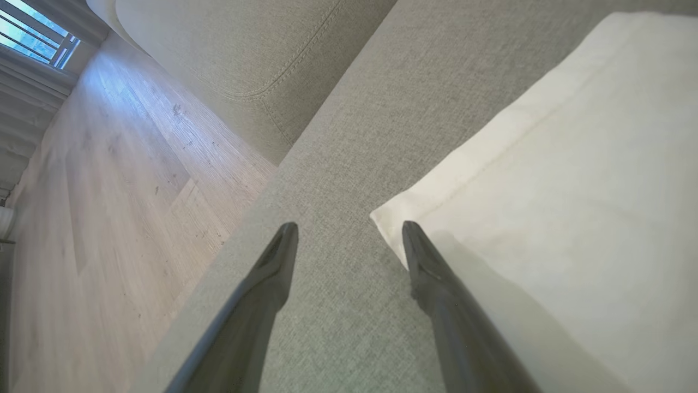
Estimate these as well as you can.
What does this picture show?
A dark two-fingered gripper is held open over a grey fabric sofa at the corner of a white cloth, with a light wood floor and a window off to the left.
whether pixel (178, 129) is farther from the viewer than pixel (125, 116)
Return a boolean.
false
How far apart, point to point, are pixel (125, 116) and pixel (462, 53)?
Estimated: 1.823 m.
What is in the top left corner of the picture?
A window
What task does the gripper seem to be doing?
Picking up or handling a cloth
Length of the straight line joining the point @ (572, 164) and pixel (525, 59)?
Roughly 0.059 m in a straight line.
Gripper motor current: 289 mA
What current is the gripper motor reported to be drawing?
289 mA
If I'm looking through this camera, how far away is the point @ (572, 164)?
The point @ (572, 164) sits about 0.099 m away.
